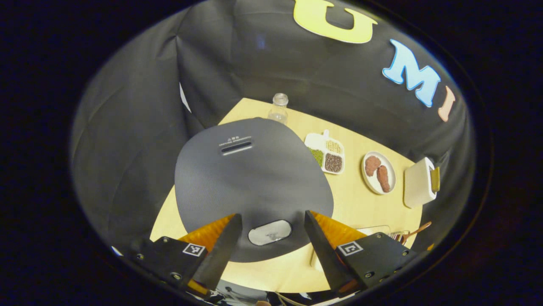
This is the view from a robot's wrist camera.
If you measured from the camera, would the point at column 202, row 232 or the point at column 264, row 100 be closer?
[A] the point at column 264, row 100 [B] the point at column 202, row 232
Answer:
[B]
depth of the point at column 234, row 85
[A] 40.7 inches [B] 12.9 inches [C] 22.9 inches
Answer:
[C]
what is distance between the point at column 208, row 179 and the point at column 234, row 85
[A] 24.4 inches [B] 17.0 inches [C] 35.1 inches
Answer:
[A]
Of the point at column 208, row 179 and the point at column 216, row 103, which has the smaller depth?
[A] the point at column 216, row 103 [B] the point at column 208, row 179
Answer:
[B]
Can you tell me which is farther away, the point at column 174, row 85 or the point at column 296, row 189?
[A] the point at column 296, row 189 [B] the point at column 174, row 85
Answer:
[B]
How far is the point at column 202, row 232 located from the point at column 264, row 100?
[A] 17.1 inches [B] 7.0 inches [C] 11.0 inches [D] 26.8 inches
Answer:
[D]
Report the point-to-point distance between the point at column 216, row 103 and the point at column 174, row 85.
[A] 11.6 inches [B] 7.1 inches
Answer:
[A]
